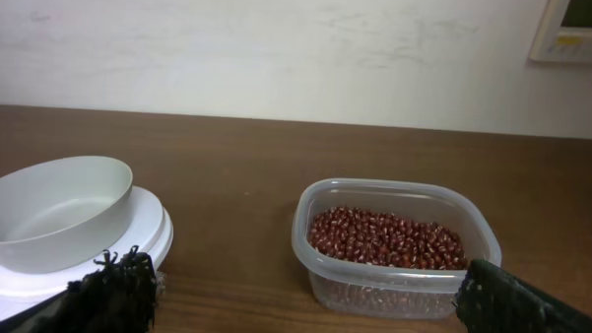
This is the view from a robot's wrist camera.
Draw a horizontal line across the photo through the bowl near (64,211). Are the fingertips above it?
No.

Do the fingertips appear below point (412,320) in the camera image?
No.

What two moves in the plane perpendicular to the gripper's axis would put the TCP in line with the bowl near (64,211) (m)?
Left 0.243 m, then down 0.107 m.

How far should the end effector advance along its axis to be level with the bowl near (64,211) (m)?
Roughly 0.185 m.

